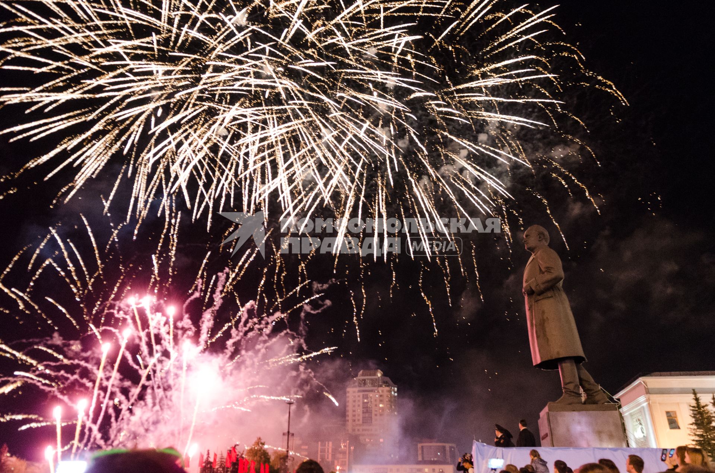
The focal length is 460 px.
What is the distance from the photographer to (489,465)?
7.28 m

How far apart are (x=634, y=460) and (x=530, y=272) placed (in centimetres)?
422

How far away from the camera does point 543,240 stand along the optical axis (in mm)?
8359

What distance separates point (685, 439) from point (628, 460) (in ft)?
142

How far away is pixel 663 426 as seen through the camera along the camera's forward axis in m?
37.9

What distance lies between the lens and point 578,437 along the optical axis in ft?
23.8

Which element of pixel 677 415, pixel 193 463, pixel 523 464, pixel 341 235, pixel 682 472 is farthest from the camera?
pixel 193 463

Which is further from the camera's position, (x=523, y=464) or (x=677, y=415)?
(x=677, y=415)

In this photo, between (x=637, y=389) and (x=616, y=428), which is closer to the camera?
(x=616, y=428)

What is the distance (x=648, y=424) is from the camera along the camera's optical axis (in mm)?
39062

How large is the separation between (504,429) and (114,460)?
8051 mm

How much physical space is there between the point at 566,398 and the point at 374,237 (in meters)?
8.67

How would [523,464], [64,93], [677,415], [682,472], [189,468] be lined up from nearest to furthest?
[682,472] → [523,464] → [64,93] → [189,468] → [677,415]

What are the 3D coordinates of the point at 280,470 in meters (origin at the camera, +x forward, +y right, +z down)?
(44.03, -7.30, 22.36)

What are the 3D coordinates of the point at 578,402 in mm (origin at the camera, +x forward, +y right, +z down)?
(7434, 3568, 2677)

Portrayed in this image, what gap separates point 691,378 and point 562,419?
40710mm

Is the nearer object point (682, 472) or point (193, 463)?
point (682, 472)

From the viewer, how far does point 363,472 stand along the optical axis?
7969 centimetres

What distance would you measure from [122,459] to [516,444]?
804 centimetres

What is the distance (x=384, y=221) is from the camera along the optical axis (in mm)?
13727

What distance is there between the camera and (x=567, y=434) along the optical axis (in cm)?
728

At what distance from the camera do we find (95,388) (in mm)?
19250

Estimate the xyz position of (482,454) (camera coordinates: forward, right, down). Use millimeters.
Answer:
(7566, 2043, 3573)
